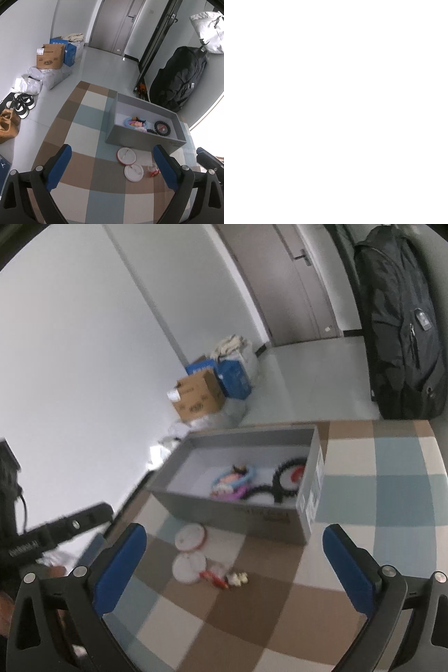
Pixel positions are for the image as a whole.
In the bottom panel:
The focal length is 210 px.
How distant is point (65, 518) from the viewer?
4.90 inches

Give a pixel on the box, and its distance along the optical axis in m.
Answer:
(263, 516), 0.162 m

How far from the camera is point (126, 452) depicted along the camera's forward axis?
1.080m

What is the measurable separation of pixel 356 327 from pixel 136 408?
87.50 inches

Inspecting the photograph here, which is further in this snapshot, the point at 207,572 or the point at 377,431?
the point at 377,431

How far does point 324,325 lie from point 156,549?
248.0 cm

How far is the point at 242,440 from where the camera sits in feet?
0.841

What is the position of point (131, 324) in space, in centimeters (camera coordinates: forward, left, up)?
(103.3, 55.8, 74.8)

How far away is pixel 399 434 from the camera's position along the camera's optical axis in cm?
20.3

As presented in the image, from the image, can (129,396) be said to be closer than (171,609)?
No

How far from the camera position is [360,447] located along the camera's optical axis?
0.223 meters

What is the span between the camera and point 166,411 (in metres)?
1.276

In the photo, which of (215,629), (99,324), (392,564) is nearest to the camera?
(392,564)

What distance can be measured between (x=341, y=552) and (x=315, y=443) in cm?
12.5

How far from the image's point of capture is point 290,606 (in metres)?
0.131

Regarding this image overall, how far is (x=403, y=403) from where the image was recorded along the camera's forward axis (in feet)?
1.018

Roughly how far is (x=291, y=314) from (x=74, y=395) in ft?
7.284

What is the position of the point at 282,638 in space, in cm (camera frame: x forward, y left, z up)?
(11.0, -4.3, -14.6)
